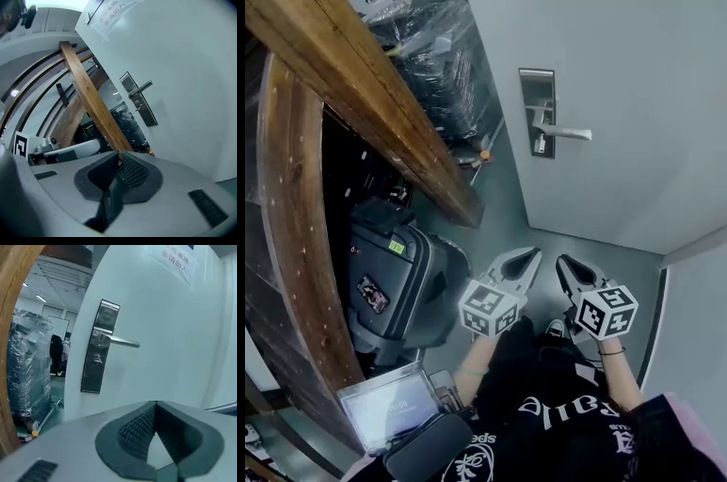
[request] How much distance separates the camera from the spot at x=159, y=384, in inches? No need to be exact. Number only.
[reply] 19
[request] What's the as-the-crow-flies distance from the lock plate at x=99, y=346 to the spot at x=109, y=299, in inches? No need to be exact. Number only.
[reply] 7
[request] What depth would a depth sensor at the camera report for the lock plate at x=99, y=346, in inches? No need to be exact. Number only.
[reply] 15
[request] How far away from the viewer does the spot at x=156, y=333 sit, in inches? No need to be exact. Number only.
[reply] 16
